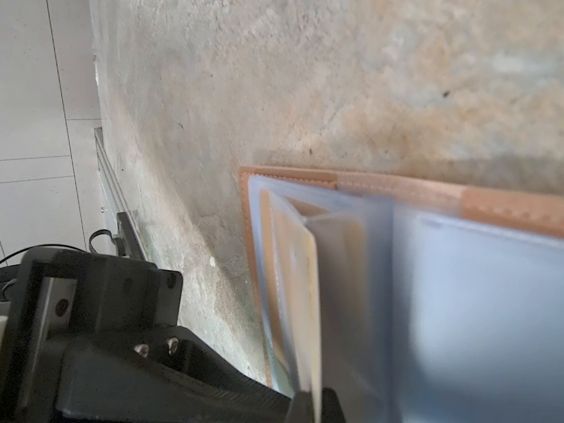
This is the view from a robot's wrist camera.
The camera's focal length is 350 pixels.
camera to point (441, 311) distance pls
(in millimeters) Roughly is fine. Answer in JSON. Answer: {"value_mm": 79}
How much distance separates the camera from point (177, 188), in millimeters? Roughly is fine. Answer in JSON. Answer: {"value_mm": 263}
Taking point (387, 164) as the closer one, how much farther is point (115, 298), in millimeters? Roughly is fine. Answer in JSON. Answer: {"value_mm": 66}
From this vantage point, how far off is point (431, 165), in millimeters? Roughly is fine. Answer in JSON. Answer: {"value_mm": 79}
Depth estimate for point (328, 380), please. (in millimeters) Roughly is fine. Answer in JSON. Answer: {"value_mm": 100}
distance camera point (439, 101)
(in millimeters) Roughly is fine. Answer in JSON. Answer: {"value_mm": 75}
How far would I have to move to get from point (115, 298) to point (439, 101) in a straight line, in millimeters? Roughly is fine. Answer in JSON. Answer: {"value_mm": 144}
